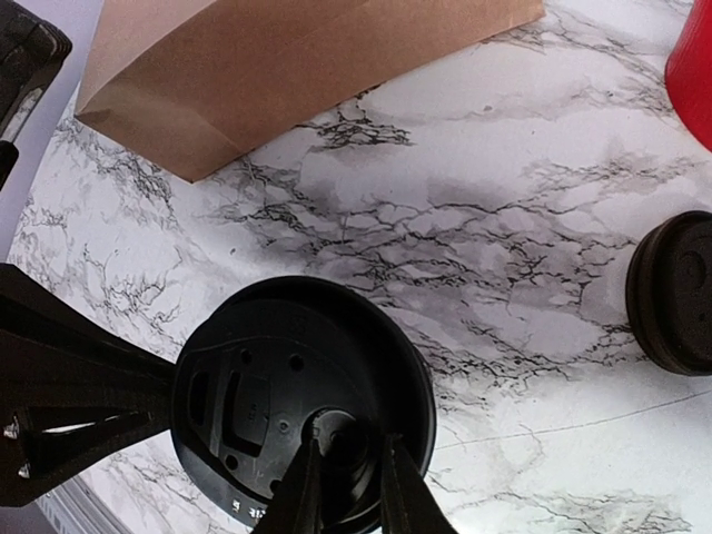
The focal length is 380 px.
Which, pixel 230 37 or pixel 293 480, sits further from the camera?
pixel 230 37

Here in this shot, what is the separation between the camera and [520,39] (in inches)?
8.87

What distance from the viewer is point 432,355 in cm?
20.6

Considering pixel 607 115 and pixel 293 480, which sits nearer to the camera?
pixel 293 480

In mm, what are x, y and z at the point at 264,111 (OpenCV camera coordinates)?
(-57, -105, 248)

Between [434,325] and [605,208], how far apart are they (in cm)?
12.3

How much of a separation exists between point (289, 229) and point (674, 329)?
236 millimetres

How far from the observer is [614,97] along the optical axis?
19.4 cm

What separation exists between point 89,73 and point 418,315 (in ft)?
0.863

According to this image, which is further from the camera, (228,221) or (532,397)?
(228,221)

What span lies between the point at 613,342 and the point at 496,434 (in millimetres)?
82

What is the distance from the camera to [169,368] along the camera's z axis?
0.123 metres

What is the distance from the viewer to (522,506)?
0.168 meters

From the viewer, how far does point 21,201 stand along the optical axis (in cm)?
44.8

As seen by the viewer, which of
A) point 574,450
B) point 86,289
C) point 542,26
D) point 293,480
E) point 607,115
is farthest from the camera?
point 86,289

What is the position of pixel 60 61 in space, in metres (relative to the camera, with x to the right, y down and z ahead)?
(-0.067, -0.047, 0.063)

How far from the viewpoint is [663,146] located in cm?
17.8

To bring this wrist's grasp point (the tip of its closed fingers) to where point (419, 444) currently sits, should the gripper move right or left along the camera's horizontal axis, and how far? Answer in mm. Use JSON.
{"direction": "right", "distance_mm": 18}

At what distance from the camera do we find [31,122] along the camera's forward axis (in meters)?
0.433

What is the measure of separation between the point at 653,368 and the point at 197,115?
31.4 centimetres

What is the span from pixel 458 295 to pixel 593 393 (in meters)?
0.096

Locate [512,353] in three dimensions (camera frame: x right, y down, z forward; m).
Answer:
(0.090, 0.048, 0.191)

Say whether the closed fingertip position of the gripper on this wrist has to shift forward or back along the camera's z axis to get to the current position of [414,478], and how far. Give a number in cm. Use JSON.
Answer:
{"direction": "back", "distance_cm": 2.1}

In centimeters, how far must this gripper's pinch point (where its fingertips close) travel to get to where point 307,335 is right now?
3.6

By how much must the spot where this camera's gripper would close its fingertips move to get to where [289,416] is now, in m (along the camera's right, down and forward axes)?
(-0.017, -0.010, 0.006)

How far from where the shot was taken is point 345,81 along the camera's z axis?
245 mm

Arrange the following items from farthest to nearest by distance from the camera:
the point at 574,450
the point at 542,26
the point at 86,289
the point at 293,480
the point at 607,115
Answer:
the point at 86,289 → the point at 542,26 → the point at 607,115 → the point at 574,450 → the point at 293,480
